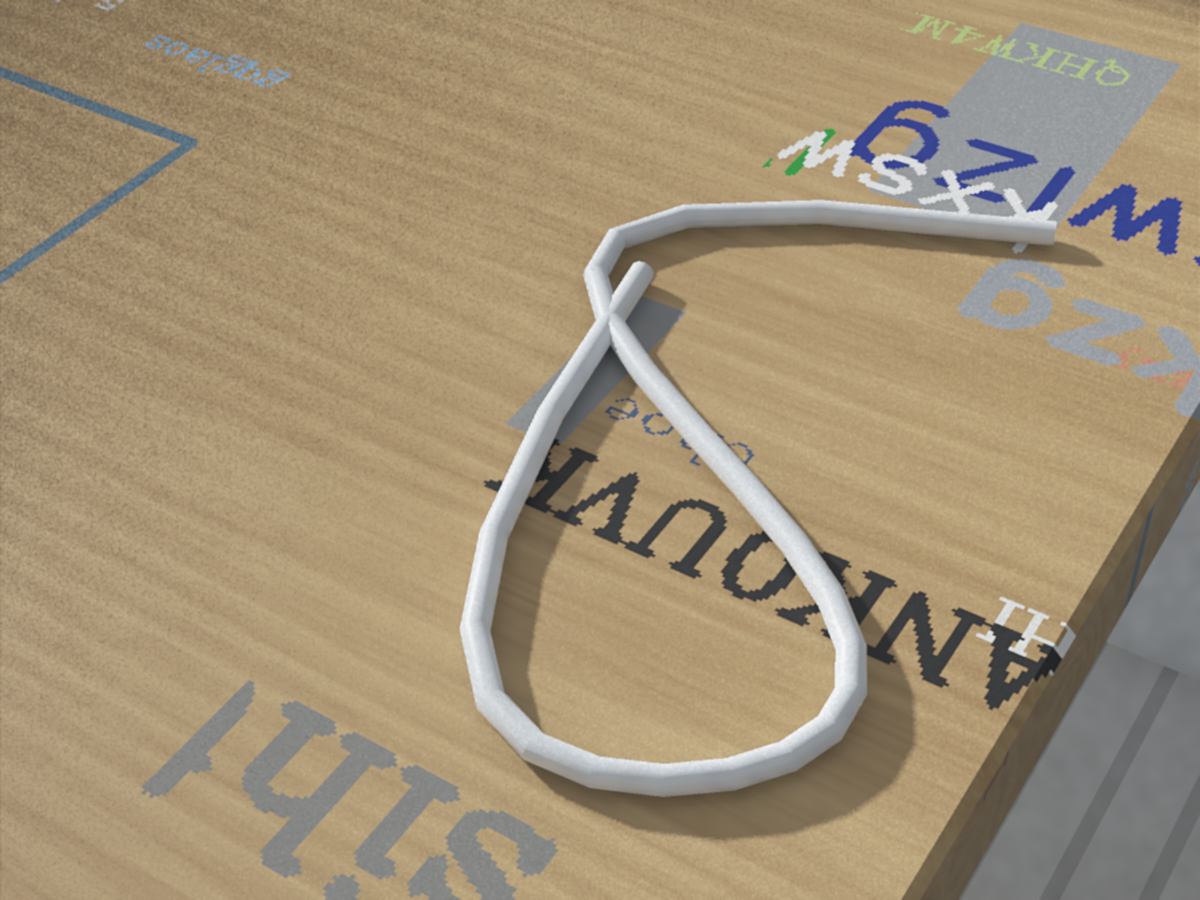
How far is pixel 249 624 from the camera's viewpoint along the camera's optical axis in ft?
0.999

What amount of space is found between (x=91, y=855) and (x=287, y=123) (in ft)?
0.677

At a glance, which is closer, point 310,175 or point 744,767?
point 744,767

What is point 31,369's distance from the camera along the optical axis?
1.174 feet

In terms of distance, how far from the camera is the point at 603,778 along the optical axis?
0.895 ft

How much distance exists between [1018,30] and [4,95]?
25.3 centimetres

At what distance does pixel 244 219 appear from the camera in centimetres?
39.3

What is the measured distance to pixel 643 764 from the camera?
273 mm

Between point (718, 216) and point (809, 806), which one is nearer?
point (809, 806)

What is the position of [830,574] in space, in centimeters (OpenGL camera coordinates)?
(4.0, -2.1, -30.1)

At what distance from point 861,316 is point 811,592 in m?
0.080

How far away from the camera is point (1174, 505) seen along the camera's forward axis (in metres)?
0.343

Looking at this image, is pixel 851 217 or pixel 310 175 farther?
pixel 310 175

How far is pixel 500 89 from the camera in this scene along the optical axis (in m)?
0.429

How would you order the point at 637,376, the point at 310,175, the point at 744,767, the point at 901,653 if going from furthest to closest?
the point at 310,175 > the point at 637,376 > the point at 901,653 > the point at 744,767

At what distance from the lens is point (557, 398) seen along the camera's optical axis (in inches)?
13.27

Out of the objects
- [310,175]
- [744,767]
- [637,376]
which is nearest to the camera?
[744,767]

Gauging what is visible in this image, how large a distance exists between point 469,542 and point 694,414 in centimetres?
5.0

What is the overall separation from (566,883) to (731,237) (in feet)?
0.541

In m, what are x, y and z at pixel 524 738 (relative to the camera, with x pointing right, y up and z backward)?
(-0.012, -0.046, -0.278)

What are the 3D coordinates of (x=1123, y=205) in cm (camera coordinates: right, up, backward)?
(11.4, 5.3, -38.4)

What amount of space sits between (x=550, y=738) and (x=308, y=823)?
4.0cm

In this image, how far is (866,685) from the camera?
0.286 meters
